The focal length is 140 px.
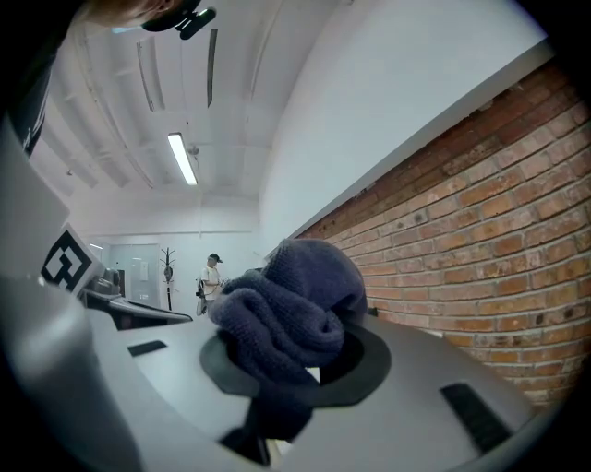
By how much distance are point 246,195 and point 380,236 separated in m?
3.68

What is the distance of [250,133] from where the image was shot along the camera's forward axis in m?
1.85

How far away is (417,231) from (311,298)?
0.60m

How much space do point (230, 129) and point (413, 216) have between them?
8.210ft

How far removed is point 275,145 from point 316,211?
165.1cm

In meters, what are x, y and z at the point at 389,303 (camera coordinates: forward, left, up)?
(0.558, -0.428, -0.319)

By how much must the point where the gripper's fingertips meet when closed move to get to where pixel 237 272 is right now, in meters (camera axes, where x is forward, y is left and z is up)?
(3.001, 1.443, -0.802)

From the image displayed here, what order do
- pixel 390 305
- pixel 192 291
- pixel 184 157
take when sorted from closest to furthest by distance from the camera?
pixel 390 305 → pixel 184 157 → pixel 192 291

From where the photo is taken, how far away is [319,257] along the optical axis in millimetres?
88

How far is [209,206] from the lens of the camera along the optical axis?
127.00 inches

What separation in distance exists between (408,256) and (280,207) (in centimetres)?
145.3

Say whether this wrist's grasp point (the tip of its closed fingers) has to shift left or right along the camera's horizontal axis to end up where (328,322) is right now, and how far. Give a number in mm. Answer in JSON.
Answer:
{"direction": "right", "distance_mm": 24}

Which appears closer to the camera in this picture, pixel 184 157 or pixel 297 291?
pixel 297 291

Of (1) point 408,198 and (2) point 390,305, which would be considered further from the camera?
(2) point 390,305

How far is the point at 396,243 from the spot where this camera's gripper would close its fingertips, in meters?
0.62

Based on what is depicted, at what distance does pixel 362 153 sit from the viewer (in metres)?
0.52

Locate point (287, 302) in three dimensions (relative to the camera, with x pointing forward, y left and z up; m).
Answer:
(0.069, 0.006, -0.035)

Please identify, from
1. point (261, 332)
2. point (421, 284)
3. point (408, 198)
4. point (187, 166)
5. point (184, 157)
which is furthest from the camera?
point (187, 166)

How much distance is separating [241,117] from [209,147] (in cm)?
85.2

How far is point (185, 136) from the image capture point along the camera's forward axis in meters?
1.60

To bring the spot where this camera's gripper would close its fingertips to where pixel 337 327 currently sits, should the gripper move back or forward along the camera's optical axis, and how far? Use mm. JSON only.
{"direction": "back", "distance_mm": 35}

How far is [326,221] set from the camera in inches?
41.52

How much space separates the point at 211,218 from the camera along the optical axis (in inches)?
125.72

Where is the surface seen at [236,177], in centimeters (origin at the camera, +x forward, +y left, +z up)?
(284.2, 138.7, 132.5)

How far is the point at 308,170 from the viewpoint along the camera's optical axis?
98.2cm

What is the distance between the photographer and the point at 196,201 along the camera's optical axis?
3.13 metres
